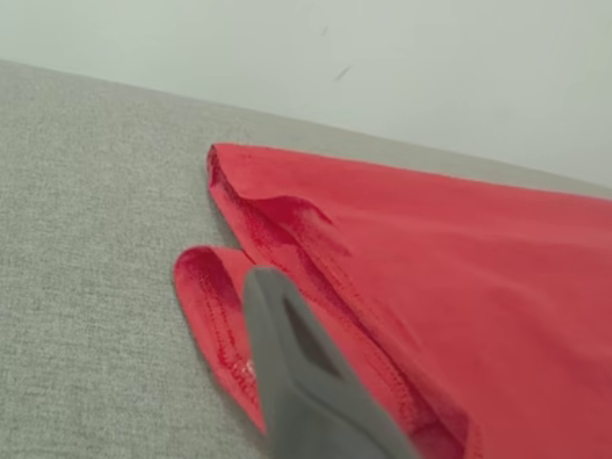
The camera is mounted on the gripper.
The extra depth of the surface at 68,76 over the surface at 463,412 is 19.5 cm.
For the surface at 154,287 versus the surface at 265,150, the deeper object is the surface at 265,150.
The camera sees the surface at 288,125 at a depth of 48.2 cm.
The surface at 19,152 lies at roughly 30.9 cm from the camera.
